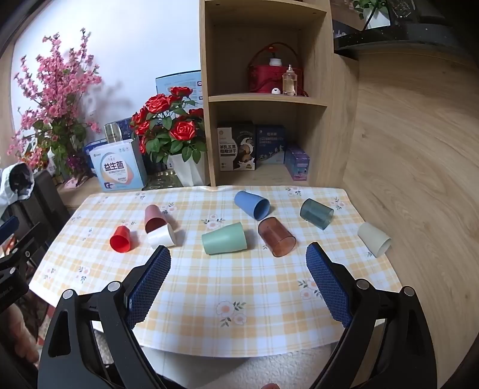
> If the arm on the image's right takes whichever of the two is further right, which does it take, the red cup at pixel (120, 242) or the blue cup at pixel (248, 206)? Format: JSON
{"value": "the blue cup"}
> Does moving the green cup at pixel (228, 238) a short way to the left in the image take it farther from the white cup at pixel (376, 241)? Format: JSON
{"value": "yes"}
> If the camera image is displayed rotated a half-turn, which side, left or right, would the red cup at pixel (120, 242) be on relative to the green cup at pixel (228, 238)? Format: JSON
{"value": "right"}
